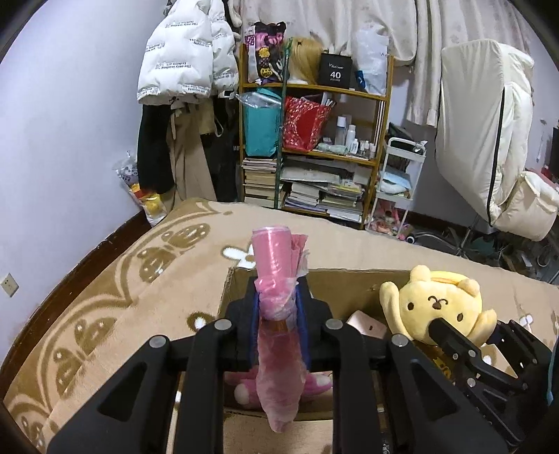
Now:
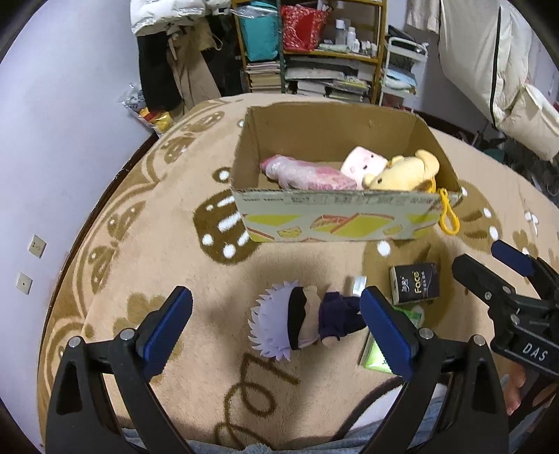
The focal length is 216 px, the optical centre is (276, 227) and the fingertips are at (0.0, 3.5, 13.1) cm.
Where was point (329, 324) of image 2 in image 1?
out of view
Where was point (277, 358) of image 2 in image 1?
out of view
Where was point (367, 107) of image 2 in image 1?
[370, 272]
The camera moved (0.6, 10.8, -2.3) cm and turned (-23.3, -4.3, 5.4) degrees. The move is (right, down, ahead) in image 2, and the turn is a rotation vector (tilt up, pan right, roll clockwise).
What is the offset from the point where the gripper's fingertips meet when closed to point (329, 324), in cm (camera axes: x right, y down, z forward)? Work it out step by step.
In image 1: out of view, so can't triangulate
Depth by eye: about 17.3 cm
Right of the camera: about 4.7 cm
Down from the camera: about 8.6 cm
From the fingertips = (right, down, depth) - fingertips = (4.7, 8.6, 17.3) - (0.0, 3.5, 13.1) = (4.7, 5.1, 4.2) cm
Between the fingers? no
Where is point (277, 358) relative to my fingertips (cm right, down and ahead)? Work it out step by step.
In image 1: out of view, so can't triangulate
Depth by eye: about 17.1 cm
Right of the camera: about 0.1 cm
Down from the camera: about 12.0 cm
From the fingertips = (right, down, depth) - fingertips = (0.1, 12.0, 17.1) - (0.0, 3.5, 13.1) = (0.1, 8.5, 4.0) cm
Between the fingers? no
